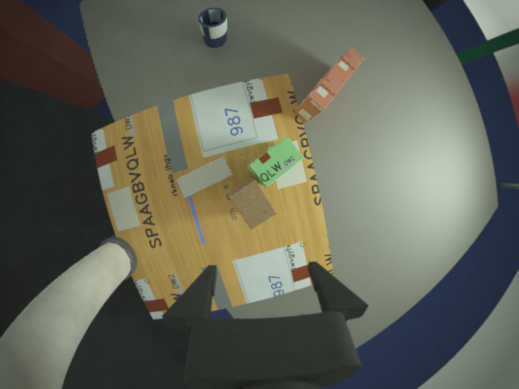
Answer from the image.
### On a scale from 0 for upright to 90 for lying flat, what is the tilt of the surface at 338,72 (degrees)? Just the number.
90

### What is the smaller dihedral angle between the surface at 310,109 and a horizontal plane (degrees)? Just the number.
90

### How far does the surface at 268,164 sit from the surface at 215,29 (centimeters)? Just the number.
24.9

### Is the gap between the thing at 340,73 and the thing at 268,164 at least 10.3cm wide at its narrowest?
no

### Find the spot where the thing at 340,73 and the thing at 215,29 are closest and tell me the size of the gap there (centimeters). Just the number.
19.0

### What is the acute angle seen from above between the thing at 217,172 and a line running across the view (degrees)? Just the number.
25

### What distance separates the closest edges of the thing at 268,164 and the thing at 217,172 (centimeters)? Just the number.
2.8

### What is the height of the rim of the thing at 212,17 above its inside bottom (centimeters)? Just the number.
7.0

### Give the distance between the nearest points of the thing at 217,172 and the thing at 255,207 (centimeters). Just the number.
1.9

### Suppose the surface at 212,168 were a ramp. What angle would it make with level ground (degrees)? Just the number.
0

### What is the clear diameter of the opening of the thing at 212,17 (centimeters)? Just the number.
3.9

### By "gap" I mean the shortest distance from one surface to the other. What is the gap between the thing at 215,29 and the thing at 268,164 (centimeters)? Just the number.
22.2

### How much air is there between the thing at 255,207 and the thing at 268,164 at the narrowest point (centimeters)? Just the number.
0.7

